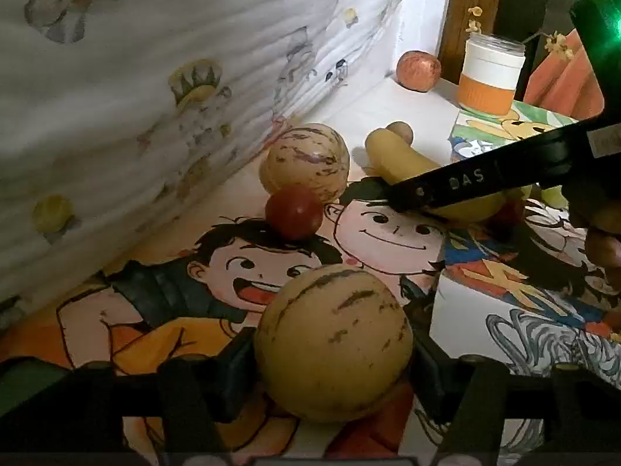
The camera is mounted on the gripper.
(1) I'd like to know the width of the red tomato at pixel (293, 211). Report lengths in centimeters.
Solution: 3.1 centimetres
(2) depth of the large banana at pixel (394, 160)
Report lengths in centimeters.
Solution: 30.3 centimetres
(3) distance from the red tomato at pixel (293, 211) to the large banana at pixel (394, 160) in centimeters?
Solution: 10.8 centimetres
